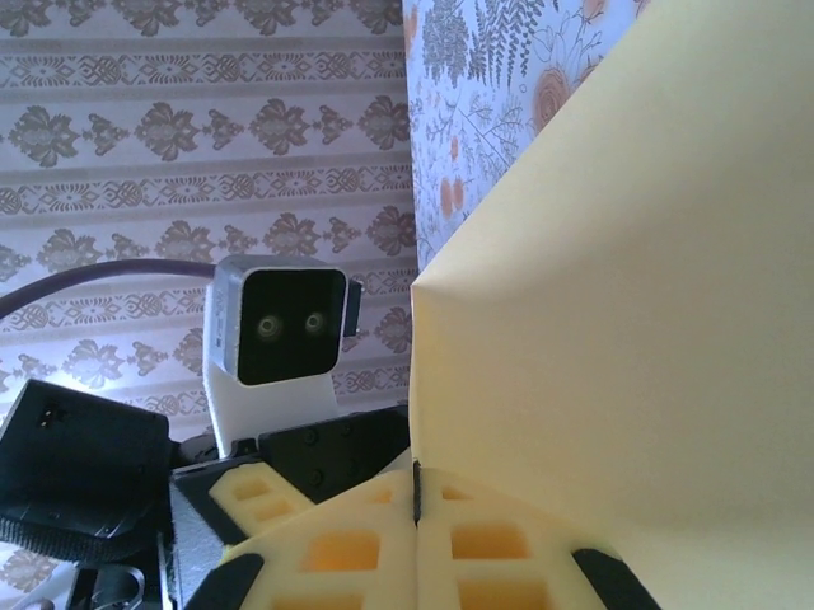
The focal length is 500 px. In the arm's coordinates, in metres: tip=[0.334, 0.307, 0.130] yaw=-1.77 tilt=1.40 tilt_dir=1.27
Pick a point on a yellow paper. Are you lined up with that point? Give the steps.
Yellow paper: at (614, 317)
Spot straight below the gripper: right of the image
Error right in the image ≈ -0.061 m
Error up in the image ≈ 0.007 m
Image right, in the arm's axes = (cos(yaw), sin(yaw)) = (cos(-1.77), sin(-1.77)) = (-0.198, -0.980)
Image up, in the arm's axes = (-sin(yaw), cos(yaw)) = (0.980, -0.198)
Move = error right × image right + error up × image up = -0.061 × (-0.198, -0.980) + 0.007 × (0.980, -0.198) = (0.019, 0.058) m
Target = tip + move = (0.334, 0.307) + (0.019, 0.058) = (0.353, 0.365) m
Distance to move = √(0.019² + 0.058²) = 0.061 m
Lined up (within 0.02 m)? 0.061 ≥ 0.02, so no
